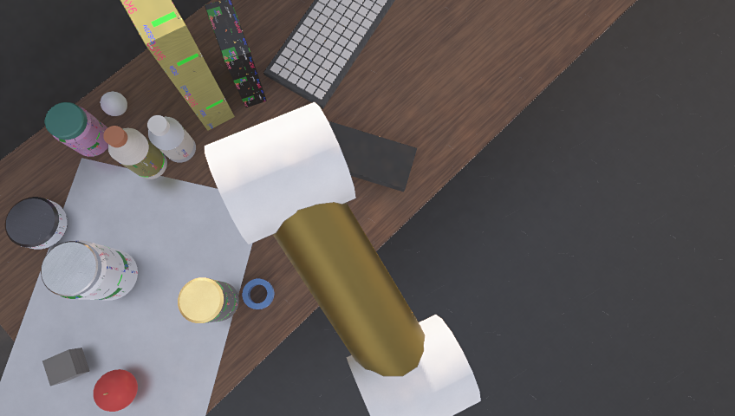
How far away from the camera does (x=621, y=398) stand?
5.140ft

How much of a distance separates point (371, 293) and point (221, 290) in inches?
14.34

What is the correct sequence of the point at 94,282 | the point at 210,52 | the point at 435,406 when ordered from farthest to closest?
the point at 210,52 > the point at 94,282 > the point at 435,406

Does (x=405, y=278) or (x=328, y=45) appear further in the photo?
(x=405, y=278)

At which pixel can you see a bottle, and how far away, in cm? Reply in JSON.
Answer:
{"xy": [135, 152], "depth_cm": 75.5}

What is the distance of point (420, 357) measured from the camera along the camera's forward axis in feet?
1.47

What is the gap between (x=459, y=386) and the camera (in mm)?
443

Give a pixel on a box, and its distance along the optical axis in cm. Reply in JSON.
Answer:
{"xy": [179, 58], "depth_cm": 65.6}

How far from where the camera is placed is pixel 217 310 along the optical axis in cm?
70.5

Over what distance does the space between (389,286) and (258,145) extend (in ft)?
0.56

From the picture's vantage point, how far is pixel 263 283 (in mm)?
817

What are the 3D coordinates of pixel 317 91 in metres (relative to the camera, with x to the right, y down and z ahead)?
(-0.092, -0.215, 0.896)

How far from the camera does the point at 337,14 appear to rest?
36.63 inches

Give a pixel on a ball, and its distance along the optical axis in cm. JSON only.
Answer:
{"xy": [113, 103], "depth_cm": 84.3}

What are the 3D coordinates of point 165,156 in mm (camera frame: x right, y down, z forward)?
(-361, -92, 865)

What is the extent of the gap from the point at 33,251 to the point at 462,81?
2.703ft

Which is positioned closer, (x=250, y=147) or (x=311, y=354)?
(x=250, y=147)

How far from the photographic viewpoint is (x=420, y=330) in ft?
1.51

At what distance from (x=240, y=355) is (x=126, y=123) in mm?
464

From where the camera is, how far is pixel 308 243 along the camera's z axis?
408mm
